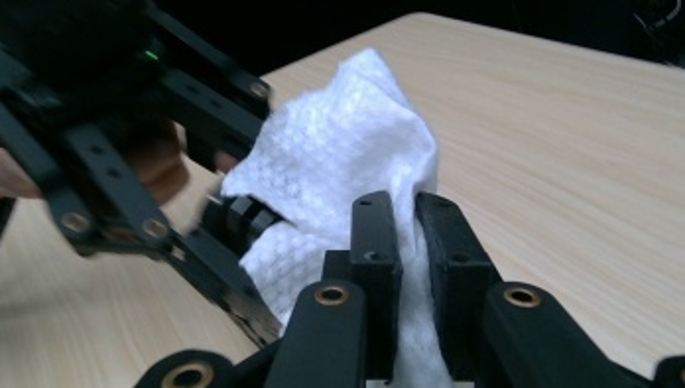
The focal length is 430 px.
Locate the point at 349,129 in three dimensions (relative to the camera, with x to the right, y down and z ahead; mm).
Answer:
(2, -17, 114)

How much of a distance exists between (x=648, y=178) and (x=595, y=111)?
95 mm

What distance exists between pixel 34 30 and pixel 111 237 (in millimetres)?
66

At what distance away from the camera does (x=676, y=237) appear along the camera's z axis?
0.255m

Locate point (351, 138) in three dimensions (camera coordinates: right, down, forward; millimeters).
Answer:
(3, -15, 114)

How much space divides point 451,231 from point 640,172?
29.5cm

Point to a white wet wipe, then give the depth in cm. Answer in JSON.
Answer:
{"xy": [335, 156], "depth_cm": 11.7}

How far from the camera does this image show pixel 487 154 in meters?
0.348

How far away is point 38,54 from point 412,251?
0.428 feet

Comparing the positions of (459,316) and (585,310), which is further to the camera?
(585,310)

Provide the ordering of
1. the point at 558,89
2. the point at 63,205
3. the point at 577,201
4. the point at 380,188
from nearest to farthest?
the point at 380,188, the point at 63,205, the point at 577,201, the point at 558,89

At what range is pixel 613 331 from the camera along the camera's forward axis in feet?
0.711

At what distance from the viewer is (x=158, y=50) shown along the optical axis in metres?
0.169

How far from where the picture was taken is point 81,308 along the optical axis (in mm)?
291

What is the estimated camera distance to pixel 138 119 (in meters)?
0.172

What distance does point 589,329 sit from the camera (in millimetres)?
220

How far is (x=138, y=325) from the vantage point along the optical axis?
27.2 centimetres

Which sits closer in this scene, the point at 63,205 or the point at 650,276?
the point at 63,205
